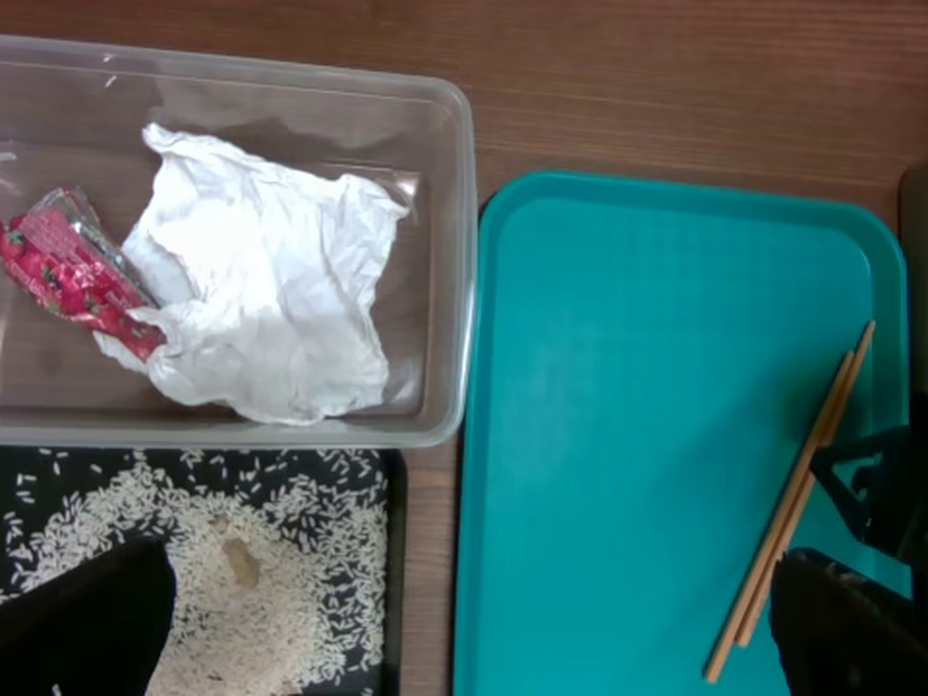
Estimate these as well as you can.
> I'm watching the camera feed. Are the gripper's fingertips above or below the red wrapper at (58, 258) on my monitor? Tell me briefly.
The gripper's fingertips appear below the red wrapper at (58, 258) in the frame.
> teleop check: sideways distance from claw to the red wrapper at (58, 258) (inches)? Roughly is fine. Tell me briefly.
I'd say 9 in left.
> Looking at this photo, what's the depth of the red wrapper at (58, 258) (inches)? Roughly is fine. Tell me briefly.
Maybe 13 in.
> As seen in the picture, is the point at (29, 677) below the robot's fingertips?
Yes.
